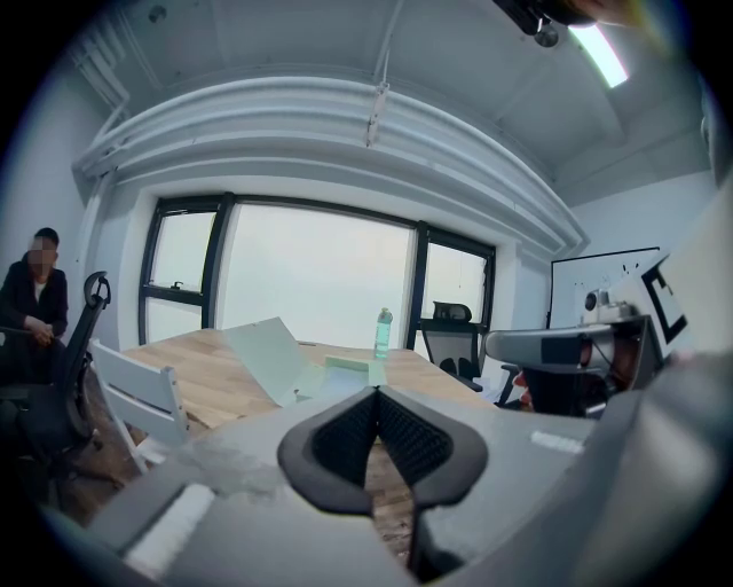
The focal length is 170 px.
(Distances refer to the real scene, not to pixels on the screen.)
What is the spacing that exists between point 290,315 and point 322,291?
1.037ft

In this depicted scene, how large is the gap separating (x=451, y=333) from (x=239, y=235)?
1840mm

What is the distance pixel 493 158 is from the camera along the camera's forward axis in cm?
74.8

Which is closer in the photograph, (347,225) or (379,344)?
(379,344)

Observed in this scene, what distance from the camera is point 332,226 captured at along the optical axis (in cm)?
133.3

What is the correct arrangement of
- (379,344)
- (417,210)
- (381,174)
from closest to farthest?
1. (379,344)
2. (381,174)
3. (417,210)

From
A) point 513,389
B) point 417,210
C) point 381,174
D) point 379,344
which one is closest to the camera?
point 379,344

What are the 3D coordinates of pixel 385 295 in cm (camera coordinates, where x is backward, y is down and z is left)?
(-142.3, -1.3, -12.5)

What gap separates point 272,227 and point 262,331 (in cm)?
106.0

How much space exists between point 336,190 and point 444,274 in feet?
3.77

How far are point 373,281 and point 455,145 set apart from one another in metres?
1.12

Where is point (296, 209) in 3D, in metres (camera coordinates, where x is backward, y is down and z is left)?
(-1.266, -0.723, 0.612)

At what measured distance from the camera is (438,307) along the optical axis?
1217 millimetres

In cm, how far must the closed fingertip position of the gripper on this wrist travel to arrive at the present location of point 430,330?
112.6

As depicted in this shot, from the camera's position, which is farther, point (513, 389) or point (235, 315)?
point (513, 389)

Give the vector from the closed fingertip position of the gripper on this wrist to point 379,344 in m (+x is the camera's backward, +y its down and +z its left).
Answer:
(-0.797, 0.204, -0.042)

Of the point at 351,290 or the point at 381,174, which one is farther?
the point at 351,290

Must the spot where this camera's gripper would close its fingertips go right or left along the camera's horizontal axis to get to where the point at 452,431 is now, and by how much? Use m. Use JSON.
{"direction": "right", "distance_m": 0.025}

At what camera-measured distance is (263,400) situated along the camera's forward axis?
38.1cm

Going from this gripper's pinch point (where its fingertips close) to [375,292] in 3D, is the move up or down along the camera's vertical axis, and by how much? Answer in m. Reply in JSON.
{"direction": "up", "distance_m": 0.085}

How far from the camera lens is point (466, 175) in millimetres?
970

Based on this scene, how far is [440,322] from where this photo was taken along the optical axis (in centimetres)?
119.3

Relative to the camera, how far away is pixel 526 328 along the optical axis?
4.513ft

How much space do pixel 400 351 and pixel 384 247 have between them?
2.795ft

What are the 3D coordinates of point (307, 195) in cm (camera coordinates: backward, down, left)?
(-117.4, -78.3, 48.4)

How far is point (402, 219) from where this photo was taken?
139.4cm

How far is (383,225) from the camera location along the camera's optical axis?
4.662 ft
